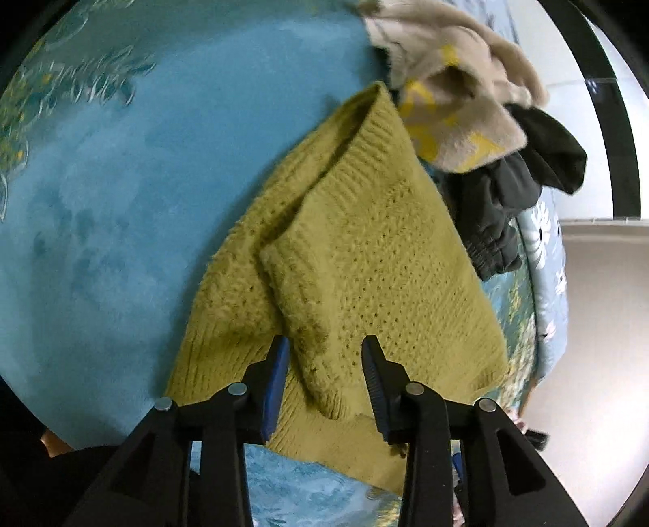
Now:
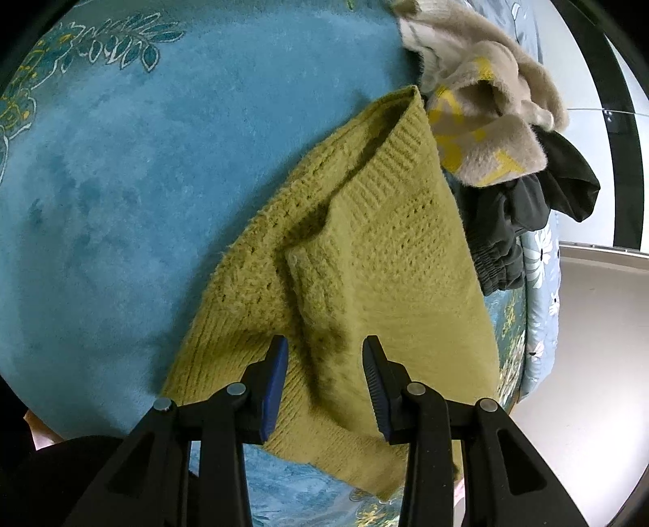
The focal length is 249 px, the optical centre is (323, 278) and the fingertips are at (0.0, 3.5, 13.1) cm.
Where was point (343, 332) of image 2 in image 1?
[321, 322]
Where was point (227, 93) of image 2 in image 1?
[202, 116]
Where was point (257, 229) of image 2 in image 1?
[236, 237]
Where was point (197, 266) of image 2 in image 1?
[188, 277]
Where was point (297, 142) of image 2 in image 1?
[272, 153]
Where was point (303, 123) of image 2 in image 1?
[276, 133]
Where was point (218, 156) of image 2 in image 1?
[199, 175]
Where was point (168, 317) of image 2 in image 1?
[166, 327]
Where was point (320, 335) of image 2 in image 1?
[298, 326]
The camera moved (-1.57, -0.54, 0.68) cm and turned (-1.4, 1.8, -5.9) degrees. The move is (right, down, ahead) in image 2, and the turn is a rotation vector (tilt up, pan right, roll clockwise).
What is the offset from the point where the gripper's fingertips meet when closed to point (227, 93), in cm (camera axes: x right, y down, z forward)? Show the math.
Same point in image 1: (202, 116)
Lens distortion: too large to triangulate
Depth by eye ≈ 11.9 cm
Right of the camera ≈ -6.2 cm
Down from the camera ≈ -11.9 cm
From the fingertips = (right, down, depth) - fingertips = (-6.2, -11.9, 11.9) - (0.0, 3.5, 13.1) = (-6.2, -15.4, -1.2) cm
Between the fingers? no
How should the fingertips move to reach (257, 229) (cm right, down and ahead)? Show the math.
Same point in image 1: (236, 237)
Lens distortion: too large to triangulate
Depth by eye ≈ 12.5 cm
Right of the camera ≈ -3.4 cm
Down from the camera ≈ -2.6 cm
From the fingertips = (right, down, depth) - fingertips = (-3.4, -2.6, 12.5) - (0.0, 3.5, 13.1) = (-3.4, -6.1, -0.6) cm
Between the fingers? no
